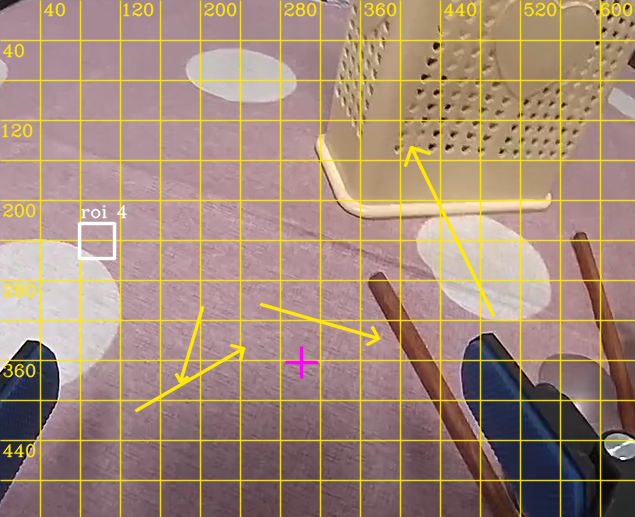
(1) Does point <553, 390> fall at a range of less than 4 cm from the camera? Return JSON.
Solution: {"value": false}
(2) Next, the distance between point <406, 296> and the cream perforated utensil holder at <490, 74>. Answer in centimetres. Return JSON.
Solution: {"value_cm": 9.6}
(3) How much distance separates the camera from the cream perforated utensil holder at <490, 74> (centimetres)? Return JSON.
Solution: {"value_cm": 18.5}
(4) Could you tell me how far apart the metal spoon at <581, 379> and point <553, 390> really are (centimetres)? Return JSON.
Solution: {"value_cm": 12.3}
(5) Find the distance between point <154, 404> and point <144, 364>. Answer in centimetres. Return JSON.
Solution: {"value_cm": 1.5}
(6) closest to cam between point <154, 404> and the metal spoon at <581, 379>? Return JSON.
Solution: {"value": "point <154, 404>"}
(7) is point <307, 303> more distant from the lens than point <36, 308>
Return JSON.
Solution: {"value": true}
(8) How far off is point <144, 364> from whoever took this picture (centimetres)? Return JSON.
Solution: {"value_cm": 16.0}
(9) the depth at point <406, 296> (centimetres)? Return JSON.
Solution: {"value_cm": 20.6}
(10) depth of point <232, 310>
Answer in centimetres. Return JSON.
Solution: {"value_cm": 18.3}
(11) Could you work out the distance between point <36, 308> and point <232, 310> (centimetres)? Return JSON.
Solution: {"value_cm": 7.3}
